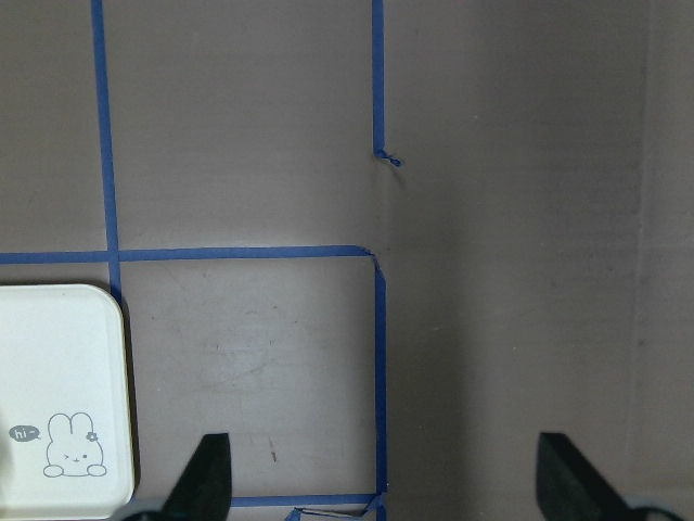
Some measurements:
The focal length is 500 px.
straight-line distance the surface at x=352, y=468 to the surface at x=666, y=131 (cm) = 42.1
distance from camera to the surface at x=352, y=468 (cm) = 47.9
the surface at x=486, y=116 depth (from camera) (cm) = 44.3
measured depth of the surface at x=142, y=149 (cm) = 44.1
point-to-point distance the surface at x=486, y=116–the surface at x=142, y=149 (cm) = 30.3
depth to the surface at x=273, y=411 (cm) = 47.1
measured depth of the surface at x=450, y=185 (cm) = 44.9
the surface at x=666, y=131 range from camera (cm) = 44.8
